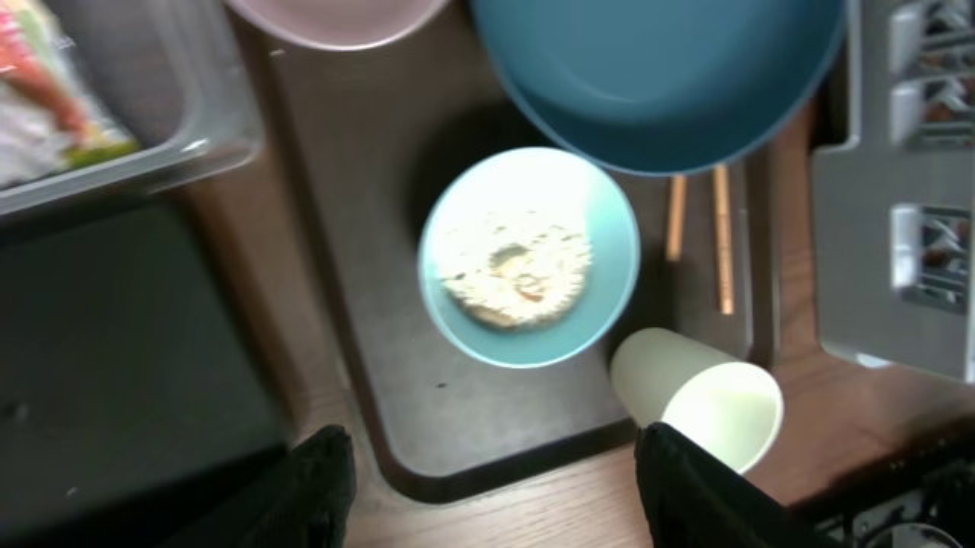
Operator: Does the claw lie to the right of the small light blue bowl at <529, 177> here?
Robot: No
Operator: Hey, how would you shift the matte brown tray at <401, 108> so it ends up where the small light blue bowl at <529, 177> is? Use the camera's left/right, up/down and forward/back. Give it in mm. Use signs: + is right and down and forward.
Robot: (+71, +39, -3)
